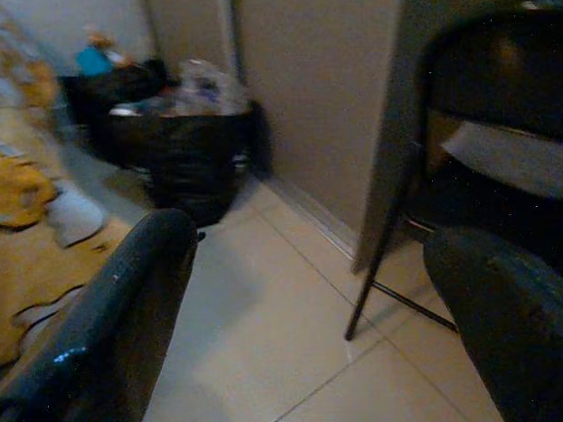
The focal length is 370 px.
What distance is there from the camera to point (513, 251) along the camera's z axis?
7.6 centimetres

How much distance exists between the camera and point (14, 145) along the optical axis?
1.910 feet

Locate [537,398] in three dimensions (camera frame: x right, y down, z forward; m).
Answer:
(0.044, 0.032, 0.065)

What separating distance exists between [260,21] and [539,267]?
39.94 inches

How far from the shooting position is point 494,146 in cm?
62.3

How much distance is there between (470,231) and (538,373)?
0.109 feet

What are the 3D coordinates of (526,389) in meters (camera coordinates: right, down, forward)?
(0.044, 0.032, 0.067)

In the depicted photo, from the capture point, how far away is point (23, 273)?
0.487 metres

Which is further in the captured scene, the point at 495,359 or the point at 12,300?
the point at 12,300

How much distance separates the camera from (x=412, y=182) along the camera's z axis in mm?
670

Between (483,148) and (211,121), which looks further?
(211,121)

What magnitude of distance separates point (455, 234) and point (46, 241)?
1.817 ft

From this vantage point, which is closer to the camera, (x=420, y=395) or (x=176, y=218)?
(x=176, y=218)

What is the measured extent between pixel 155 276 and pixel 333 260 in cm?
97.0

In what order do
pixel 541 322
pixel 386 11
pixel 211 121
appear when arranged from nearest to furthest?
1. pixel 541 322
2. pixel 386 11
3. pixel 211 121

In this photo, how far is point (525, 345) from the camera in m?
0.066

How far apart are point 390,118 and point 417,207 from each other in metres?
0.182

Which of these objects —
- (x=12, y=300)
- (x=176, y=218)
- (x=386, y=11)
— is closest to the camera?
(x=176, y=218)

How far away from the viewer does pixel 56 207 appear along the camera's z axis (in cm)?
53.5

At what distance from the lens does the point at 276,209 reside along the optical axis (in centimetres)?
120.1

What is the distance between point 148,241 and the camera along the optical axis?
7.8 centimetres

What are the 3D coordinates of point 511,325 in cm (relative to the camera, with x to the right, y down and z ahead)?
(4.3, 2.2, 7.0)

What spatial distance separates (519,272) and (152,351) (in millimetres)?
73
